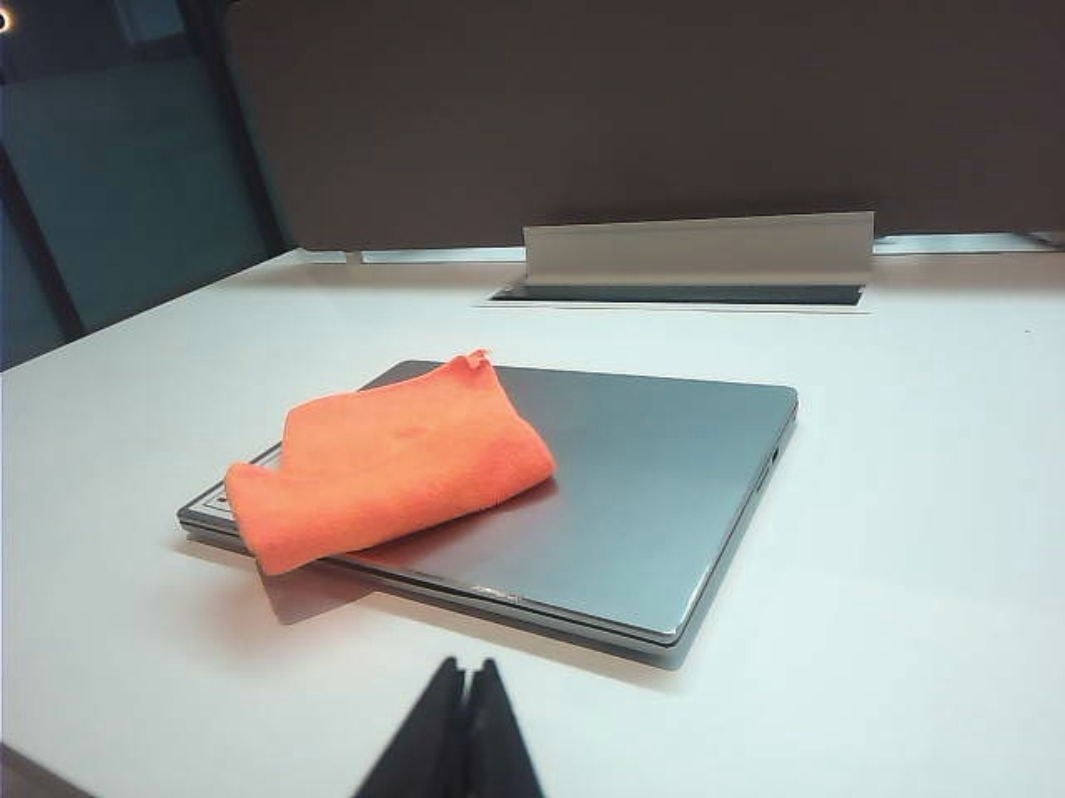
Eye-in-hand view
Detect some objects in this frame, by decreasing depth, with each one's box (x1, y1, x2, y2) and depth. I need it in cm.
1. black desk divider panel: [228, 0, 1065, 251], 92.0 cm
2. orange cloth: [225, 351, 556, 574], 42.6 cm
3. gray laptop: [178, 367, 797, 667], 39.7 cm

